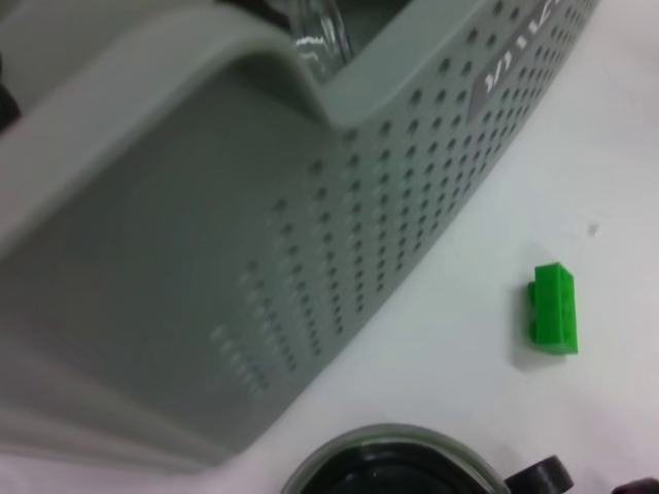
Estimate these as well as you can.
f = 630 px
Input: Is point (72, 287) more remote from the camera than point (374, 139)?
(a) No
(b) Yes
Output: (a)
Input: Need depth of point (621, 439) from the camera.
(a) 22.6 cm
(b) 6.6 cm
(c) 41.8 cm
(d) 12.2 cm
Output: (a)
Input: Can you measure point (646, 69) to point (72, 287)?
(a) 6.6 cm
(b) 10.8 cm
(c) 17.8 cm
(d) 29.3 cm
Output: (d)
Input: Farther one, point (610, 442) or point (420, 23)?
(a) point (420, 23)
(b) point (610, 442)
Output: (b)
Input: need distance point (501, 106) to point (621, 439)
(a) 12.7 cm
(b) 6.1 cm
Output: (a)
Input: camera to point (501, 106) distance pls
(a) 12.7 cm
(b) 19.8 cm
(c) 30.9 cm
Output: (b)
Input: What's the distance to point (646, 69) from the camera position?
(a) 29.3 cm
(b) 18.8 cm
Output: (a)
